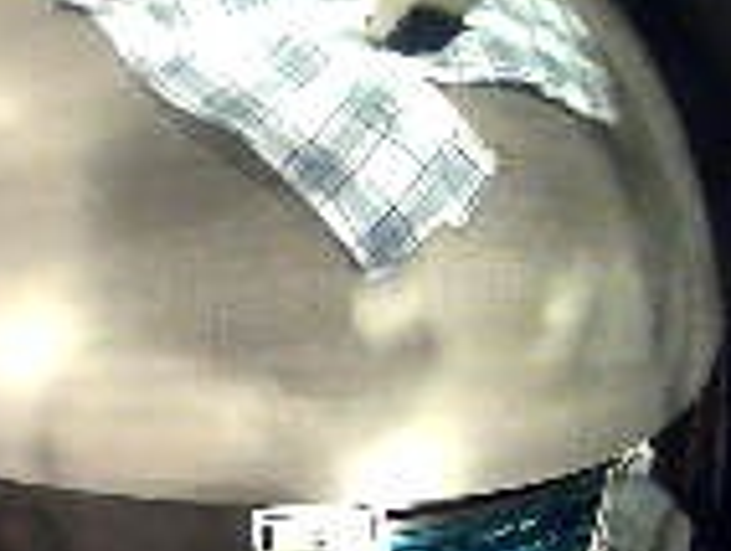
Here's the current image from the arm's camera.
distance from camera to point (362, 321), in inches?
11.2
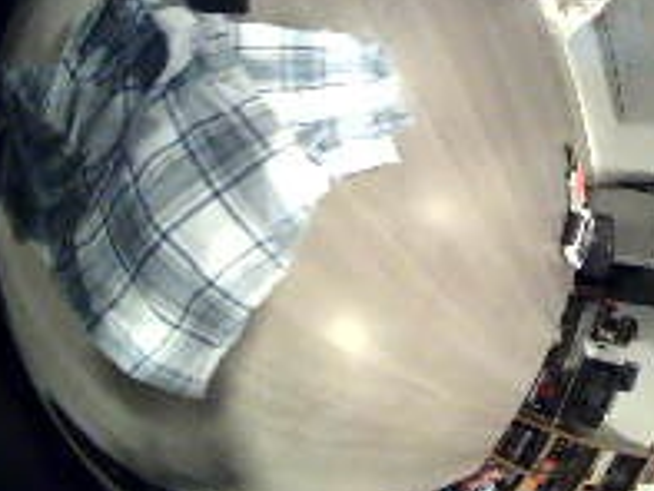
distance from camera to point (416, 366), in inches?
12.0
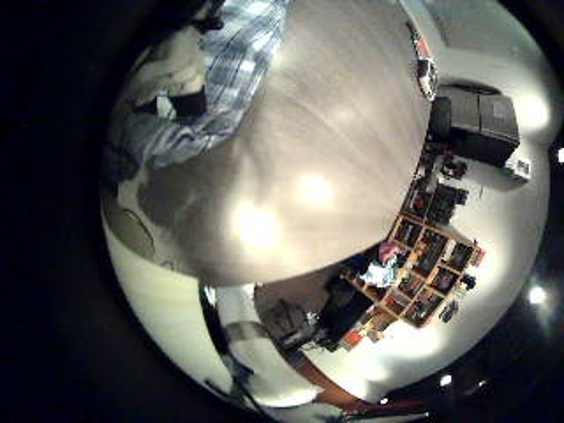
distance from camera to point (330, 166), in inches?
9.1
